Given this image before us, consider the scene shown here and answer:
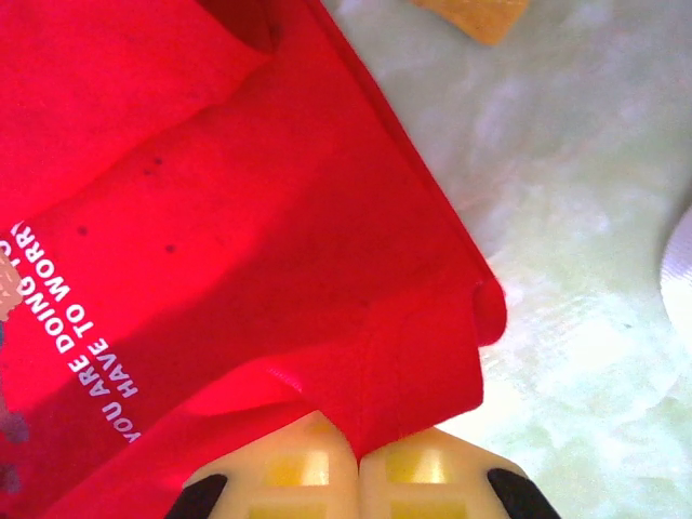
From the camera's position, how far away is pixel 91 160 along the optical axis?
0.149m

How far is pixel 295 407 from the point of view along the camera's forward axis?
15.7 cm

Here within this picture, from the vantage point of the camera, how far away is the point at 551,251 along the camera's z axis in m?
0.134

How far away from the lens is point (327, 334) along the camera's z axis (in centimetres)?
14.8

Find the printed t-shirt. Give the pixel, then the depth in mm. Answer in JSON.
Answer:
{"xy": [216, 216], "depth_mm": 150}

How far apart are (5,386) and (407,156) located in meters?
0.193

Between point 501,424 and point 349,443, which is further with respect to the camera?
point 501,424

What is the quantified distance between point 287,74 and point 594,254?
0.114 metres

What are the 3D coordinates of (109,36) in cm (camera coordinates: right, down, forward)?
(-7.8, -7.3, 13.6)

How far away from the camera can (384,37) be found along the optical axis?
0.129 metres

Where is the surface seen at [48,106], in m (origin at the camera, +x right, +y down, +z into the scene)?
(-0.106, -0.054, 0.147)

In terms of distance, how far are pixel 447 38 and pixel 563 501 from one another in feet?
0.542

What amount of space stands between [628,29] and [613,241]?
0.200 ft

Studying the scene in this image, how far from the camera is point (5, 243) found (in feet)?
0.543

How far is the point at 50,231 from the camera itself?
16.2cm

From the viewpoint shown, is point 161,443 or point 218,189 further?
point 161,443

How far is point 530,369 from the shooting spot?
144mm
